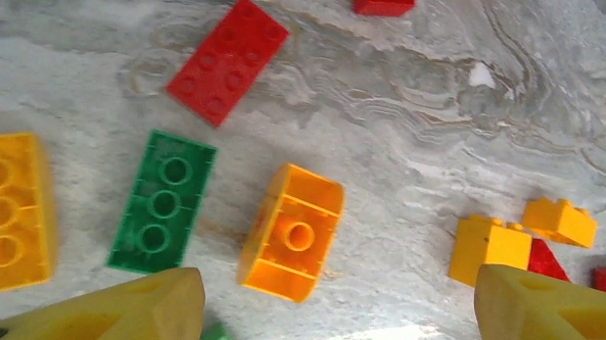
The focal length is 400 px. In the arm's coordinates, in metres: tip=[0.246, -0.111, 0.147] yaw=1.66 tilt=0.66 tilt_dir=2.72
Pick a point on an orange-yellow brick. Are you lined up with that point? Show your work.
Orange-yellow brick: at (28, 223)
Where the gripper would land, going straight down: (262, 237)
Offset right in the picture ~ -0.098 m
Offset up in the picture ~ 0.008 m
Picture right, in the arm's axes = (cos(yaw), sin(yaw)) = (cos(1.66), sin(1.66)) = (-0.089, 0.996)
Picture up, in the arm's axes = (-sin(yaw), cos(yaw)) = (-0.996, -0.089)
Move = offset right * picture right + offset up * picture up = -0.098 * (-0.089, 0.996) + 0.008 * (-0.996, -0.089) = (0.001, -0.098) m
New position = tip + move = (0.246, -0.111) + (0.001, -0.098) = (0.247, -0.209) m
Distance to move = sqrt(0.001**2 + (-0.098)**2) = 0.098 m
Lined up (within 0.02 m)? 0.098 >= 0.02, so no
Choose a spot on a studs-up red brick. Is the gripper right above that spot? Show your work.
Studs-up red brick: at (221, 70)
Where the gripper would land, going straight down: (262, 237)
Offset right in the picture ~ -0.020 m
Offset up in the picture ~ 0.081 m
Picture right, in the arm's axes = (cos(yaw), sin(yaw)) = (cos(1.66), sin(1.66)) = (-0.089, 0.996)
Picture up, in the arm's axes = (-sin(yaw), cos(yaw)) = (-0.996, -0.089)
Move = offset right * picture right + offset up * picture up = -0.020 * (-0.089, 0.996) + 0.081 * (-0.996, -0.089) = (-0.079, -0.027) m
New position = tip + move = (0.246, -0.111) + (-0.079, -0.027) = (0.167, -0.138) m
Distance to move = sqrt((-0.079)**2 + (-0.027)**2) = 0.083 m
Lined up (within 0.02 m)? 0.083 >= 0.02, so no
